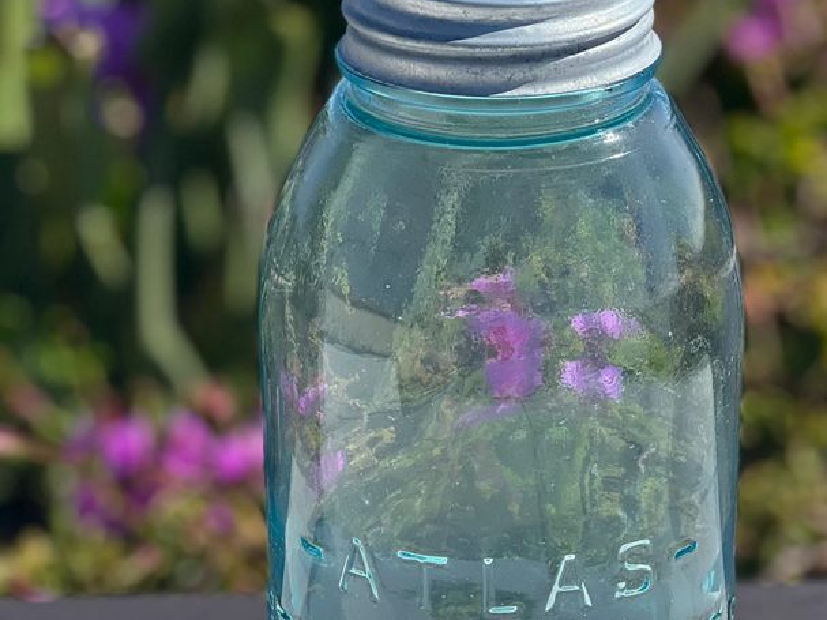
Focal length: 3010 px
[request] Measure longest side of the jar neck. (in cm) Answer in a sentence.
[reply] The physical length of the jar neck comes to roughly 7.1 cm.
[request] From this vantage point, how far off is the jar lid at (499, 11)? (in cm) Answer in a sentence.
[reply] The camera sees the jar lid at (499, 11) at a depth of 66.0 cm.
